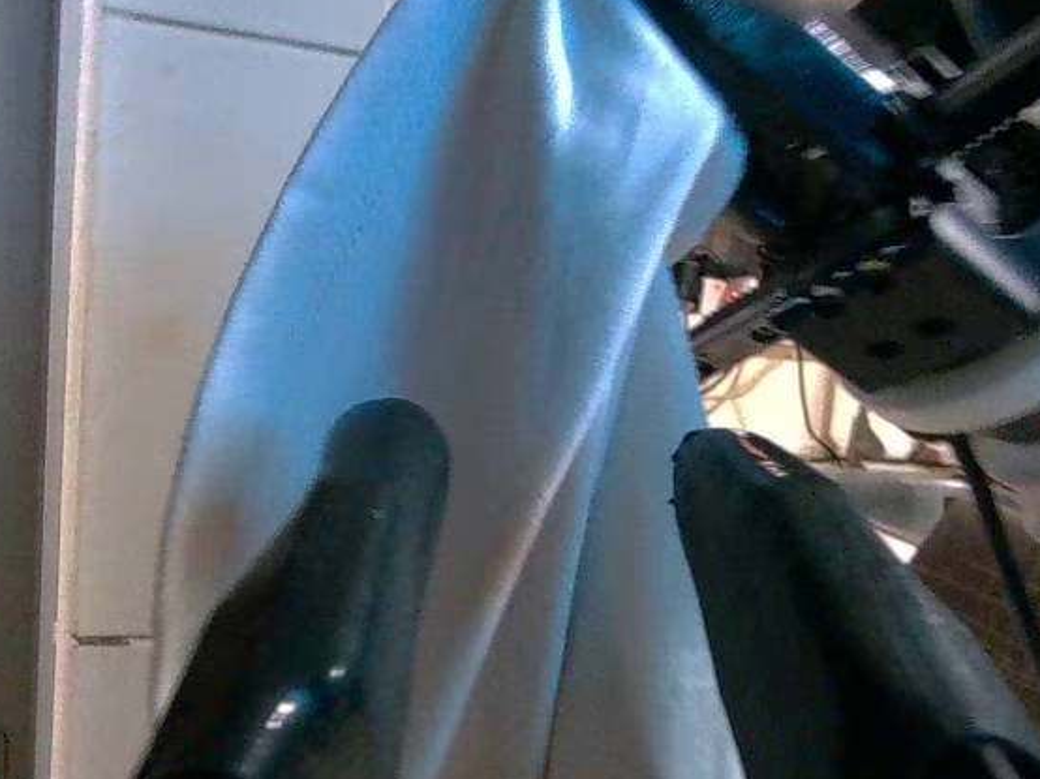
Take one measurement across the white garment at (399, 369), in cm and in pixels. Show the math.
Actual size ≈ 8.2 cm
Edges: (209, 369), (693, 369)
Apparent size = 693 − 209 = 484 px
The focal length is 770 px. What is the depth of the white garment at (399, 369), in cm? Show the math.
Distance from the camera = focal length × actual size ÷ apparent size = 770 × 8.2 ÷ 484 = 13.0 cm
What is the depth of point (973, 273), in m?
0.124
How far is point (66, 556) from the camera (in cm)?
38.8
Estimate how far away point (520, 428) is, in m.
0.119
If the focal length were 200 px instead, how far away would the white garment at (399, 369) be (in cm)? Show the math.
Distance from the camera = focal length × actual size ÷ apparent size = 200 × 8.2 ÷ 484 = 3.4 cm
